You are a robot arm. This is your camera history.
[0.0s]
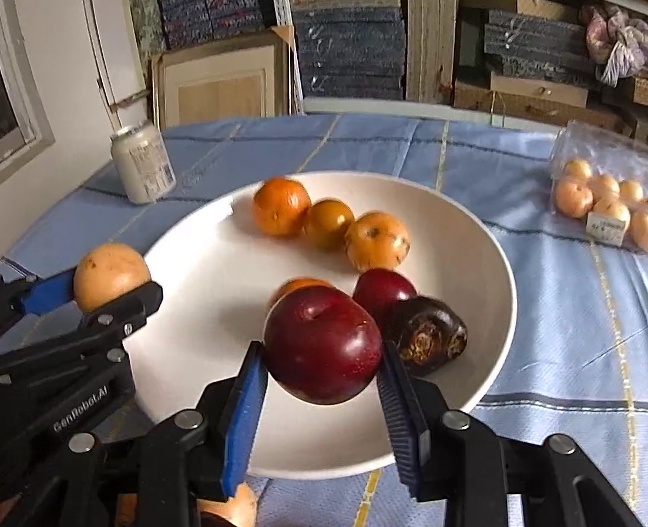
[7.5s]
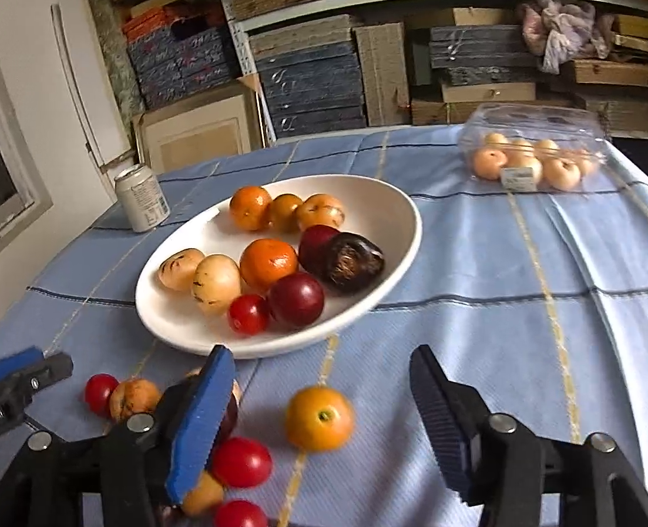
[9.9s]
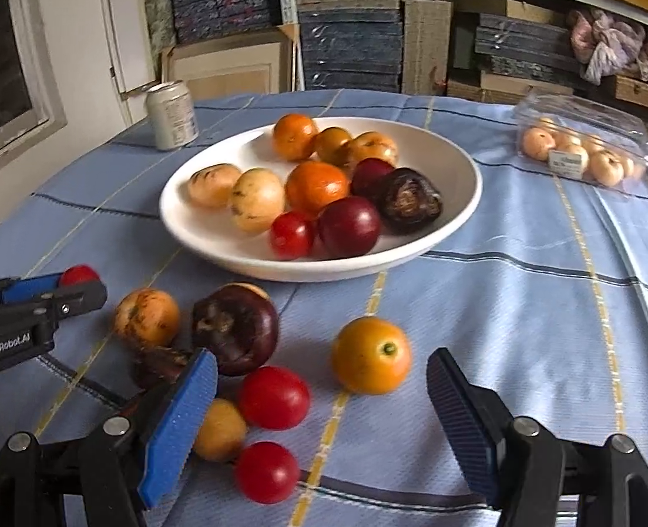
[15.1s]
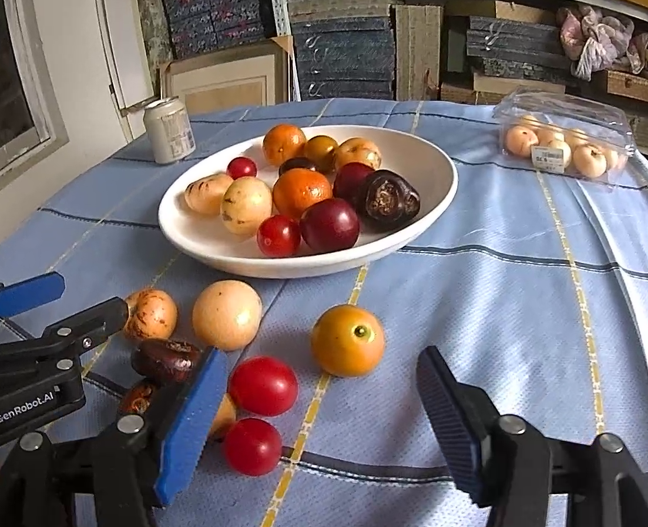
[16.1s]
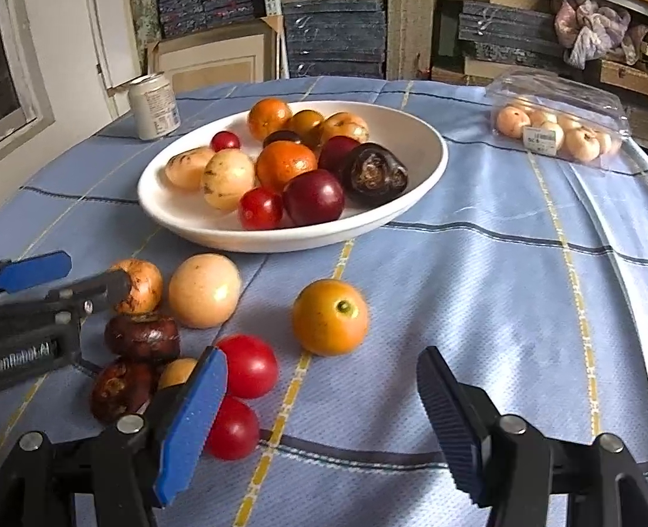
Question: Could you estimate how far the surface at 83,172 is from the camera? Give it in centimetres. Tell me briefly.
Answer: Maybe 39.5 centimetres.

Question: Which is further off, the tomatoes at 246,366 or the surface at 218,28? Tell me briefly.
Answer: I'd go with the surface at 218,28.

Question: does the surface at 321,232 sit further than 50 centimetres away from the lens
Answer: No.

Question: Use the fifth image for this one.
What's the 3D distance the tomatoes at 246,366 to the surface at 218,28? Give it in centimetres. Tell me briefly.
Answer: roughly 151.8 centimetres

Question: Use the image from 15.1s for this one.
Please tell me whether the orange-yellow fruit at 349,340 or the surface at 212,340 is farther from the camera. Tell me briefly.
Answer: The surface at 212,340, it's more distant.

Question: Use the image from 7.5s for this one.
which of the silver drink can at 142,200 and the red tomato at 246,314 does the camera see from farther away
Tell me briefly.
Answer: I think the silver drink can.

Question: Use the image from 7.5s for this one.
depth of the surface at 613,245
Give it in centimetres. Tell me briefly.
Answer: Around 24.8 centimetres.

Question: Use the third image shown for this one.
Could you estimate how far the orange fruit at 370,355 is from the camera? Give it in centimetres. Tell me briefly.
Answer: It's about 14.8 centimetres away.

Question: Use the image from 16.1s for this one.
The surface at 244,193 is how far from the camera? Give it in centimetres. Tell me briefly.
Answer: Estimated at 24.9 centimetres.

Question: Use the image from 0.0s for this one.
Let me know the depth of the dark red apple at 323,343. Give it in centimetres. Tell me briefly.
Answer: Depth: 10.2 centimetres.

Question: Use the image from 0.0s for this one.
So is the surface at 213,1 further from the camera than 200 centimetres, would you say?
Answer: No.

